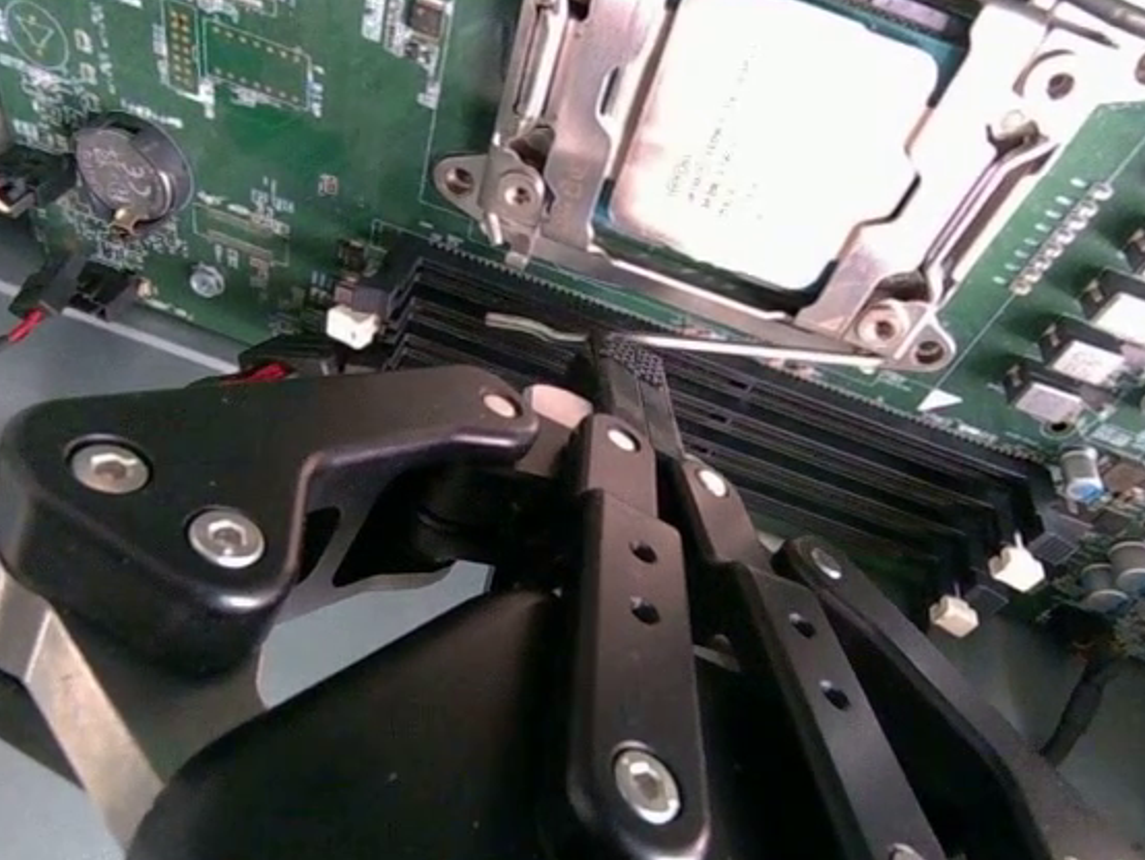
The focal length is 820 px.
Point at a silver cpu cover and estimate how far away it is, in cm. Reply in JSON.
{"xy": [953, 193], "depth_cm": 12.7}
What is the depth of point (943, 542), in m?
0.181
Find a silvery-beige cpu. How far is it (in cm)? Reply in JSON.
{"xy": [780, 131], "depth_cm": 12.5}
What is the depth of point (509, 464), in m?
0.110
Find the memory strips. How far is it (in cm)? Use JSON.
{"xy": [862, 437], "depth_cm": 16.9}
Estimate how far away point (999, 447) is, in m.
0.167
